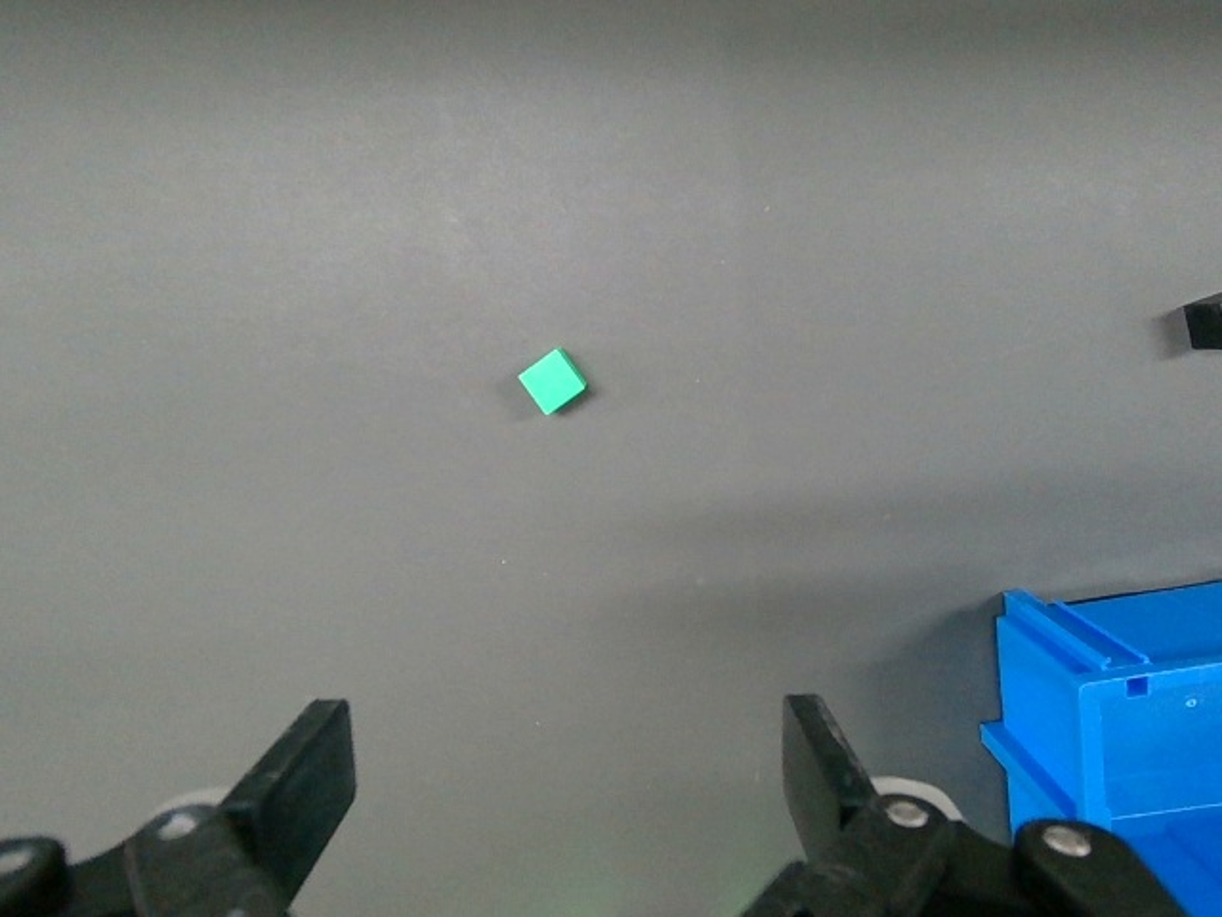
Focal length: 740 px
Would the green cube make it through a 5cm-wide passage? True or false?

True.

